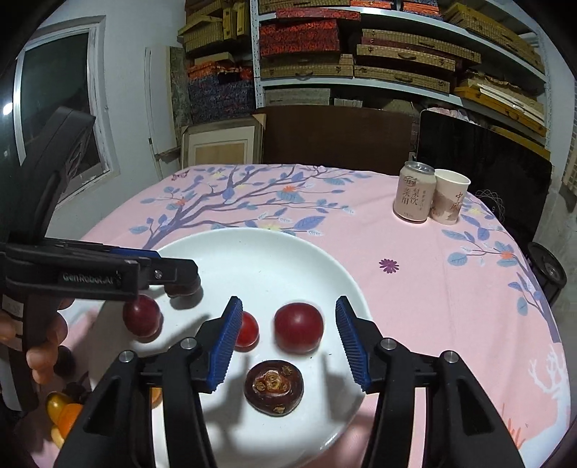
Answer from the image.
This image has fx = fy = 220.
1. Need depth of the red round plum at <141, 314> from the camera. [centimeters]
15.7 cm.
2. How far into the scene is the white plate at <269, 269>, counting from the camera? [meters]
0.243 m.
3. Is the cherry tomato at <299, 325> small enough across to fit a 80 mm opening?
Yes.
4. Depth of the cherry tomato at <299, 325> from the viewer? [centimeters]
14.9 cm.
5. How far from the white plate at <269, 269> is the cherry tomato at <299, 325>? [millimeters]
103 mm.
